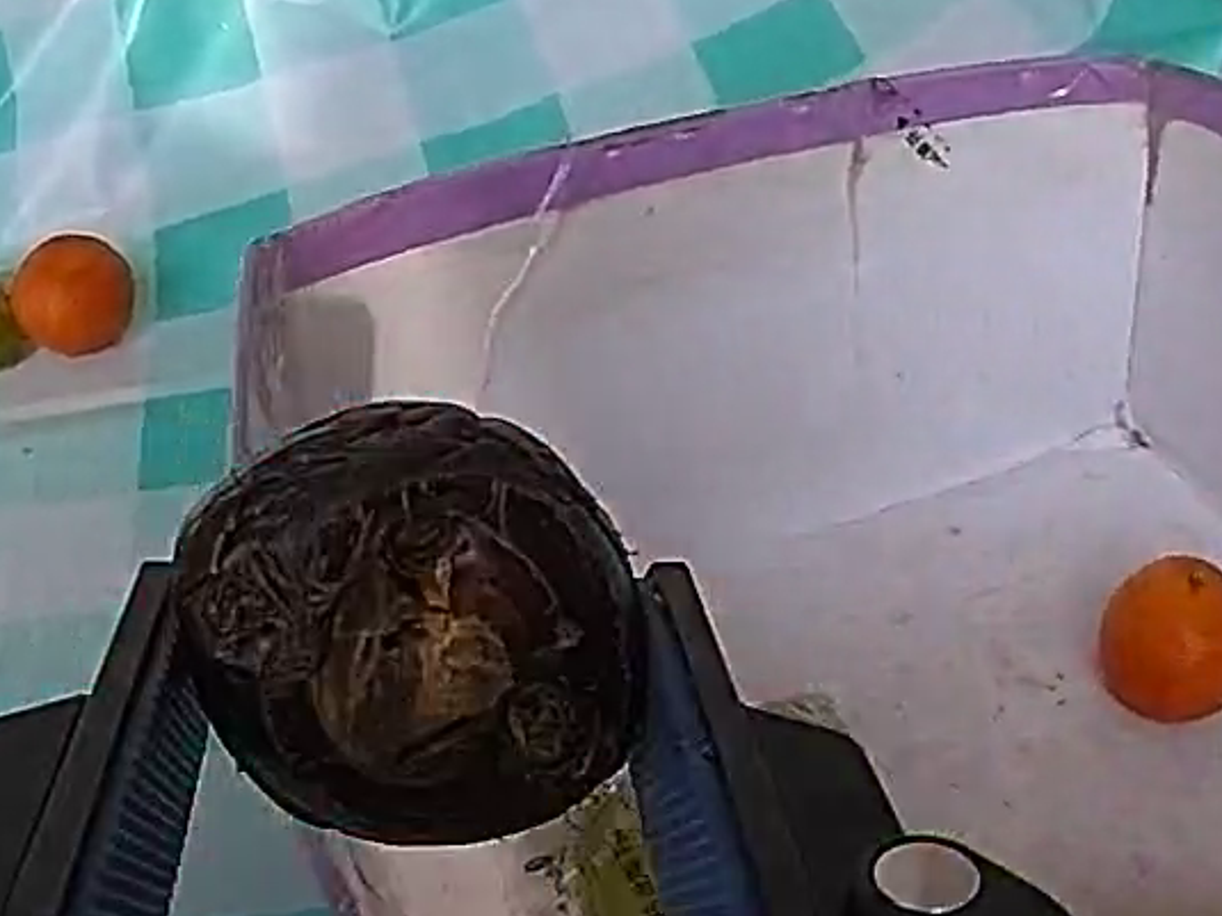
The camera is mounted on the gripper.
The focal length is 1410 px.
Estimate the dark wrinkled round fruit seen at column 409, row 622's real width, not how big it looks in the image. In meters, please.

0.037 m

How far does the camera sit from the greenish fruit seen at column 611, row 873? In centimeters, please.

23.0 cm

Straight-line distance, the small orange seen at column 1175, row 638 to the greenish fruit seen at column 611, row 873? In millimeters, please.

138 mm

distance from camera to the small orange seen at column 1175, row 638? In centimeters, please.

26.6 cm

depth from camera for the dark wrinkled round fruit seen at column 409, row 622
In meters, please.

0.104 m

